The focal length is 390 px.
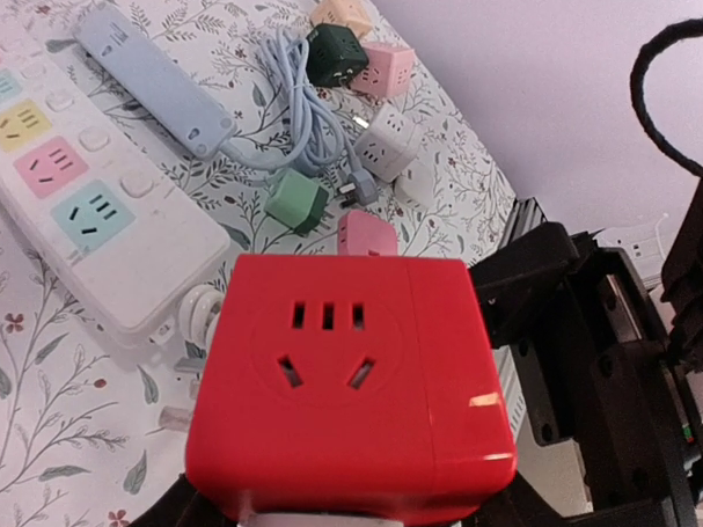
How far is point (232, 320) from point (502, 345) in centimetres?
13.0

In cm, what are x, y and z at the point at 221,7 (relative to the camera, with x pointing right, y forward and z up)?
(-14.9, 37.2, 29.4)

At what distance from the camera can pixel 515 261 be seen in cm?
12.7

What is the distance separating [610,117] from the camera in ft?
1.881

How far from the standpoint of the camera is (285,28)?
42.8 cm

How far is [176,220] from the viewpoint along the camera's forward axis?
18.9 centimetres

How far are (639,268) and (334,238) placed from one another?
0.387 metres

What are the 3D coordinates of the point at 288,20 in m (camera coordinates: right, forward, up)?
(-0.080, 0.438, 0.313)

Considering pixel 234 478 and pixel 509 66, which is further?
pixel 509 66

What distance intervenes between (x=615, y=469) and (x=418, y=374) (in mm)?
98

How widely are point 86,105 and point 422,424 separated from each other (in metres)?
0.244

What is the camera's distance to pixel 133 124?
27.3 cm

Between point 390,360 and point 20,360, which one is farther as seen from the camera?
point 20,360

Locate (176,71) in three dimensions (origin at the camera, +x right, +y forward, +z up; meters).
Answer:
(-0.136, 0.262, 0.149)

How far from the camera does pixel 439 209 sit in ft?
1.649

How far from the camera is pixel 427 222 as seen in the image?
47.7 centimetres

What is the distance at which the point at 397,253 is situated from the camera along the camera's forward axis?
400 millimetres

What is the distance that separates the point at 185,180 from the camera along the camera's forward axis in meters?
0.292

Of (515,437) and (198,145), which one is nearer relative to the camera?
(198,145)

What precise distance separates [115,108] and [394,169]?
28.2 centimetres

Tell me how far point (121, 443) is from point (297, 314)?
20.8cm

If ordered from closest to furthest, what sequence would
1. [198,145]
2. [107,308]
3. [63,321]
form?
[107,308] → [63,321] → [198,145]

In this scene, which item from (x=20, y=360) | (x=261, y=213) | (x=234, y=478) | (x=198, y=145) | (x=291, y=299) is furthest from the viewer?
(x=261, y=213)
